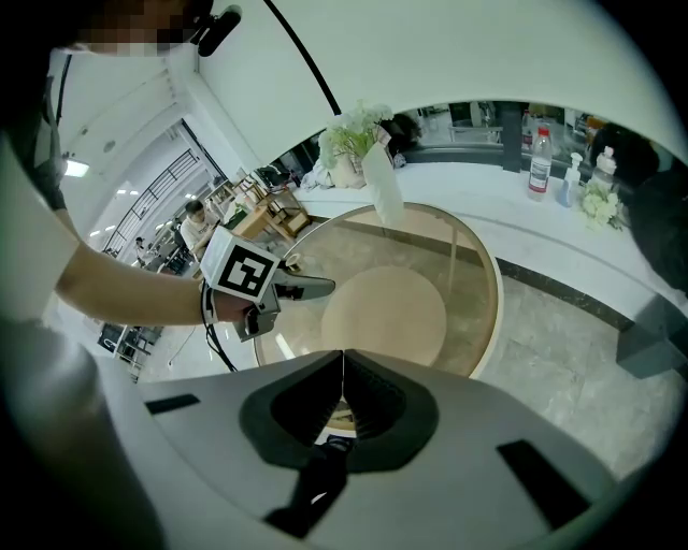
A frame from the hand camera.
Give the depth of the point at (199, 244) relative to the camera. Approximately 153 centimetres.
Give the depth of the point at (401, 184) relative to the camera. Approximately 74 centimetres.
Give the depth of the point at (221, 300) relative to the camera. Approximately 20 centimetres.
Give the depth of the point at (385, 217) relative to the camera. Approximately 40 centimetres.
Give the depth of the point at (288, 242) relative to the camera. Approximately 177 centimetres.
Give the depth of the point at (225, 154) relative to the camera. Approximately 204 centimetres.
